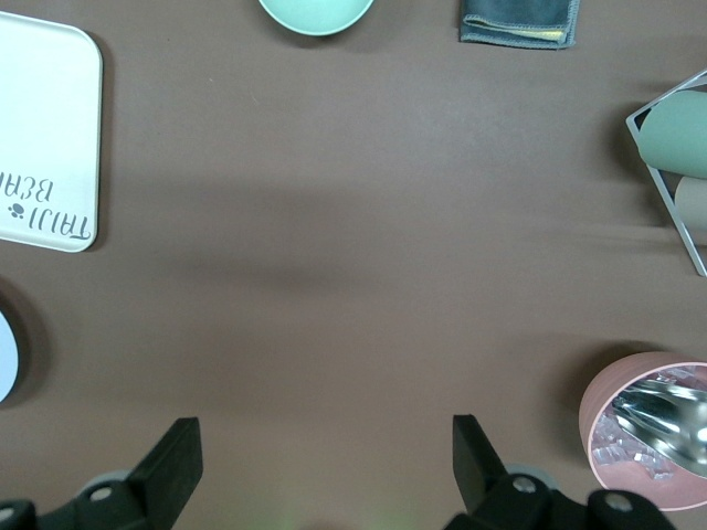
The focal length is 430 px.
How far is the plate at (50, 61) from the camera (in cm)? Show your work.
Actual size ~ 26.5 cm
Edges: (50, 22), (50, 247)
Size in pixels = 247 - 22 = 225 px
Depth = focal length * actual size / size in pixels = 430 * 26.5 / 225 = 50.6 cm
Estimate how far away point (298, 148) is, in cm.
50.7
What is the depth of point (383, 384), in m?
0.580
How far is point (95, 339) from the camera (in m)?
0.584
